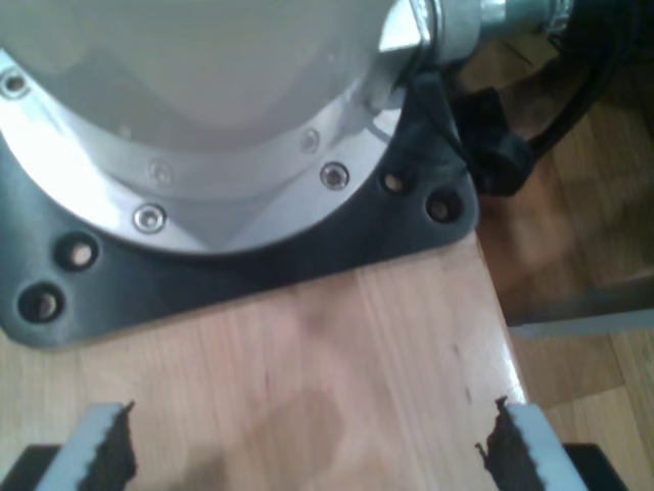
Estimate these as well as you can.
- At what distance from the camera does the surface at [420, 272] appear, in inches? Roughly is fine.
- ~8 in
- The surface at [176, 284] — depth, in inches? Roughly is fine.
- ~7 in
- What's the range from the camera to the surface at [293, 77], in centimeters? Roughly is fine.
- ~12 cm
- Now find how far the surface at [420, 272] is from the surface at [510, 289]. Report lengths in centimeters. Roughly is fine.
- ~82 cm
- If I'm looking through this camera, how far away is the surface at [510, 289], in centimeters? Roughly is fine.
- ~98 cm
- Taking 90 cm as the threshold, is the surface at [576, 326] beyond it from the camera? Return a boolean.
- False
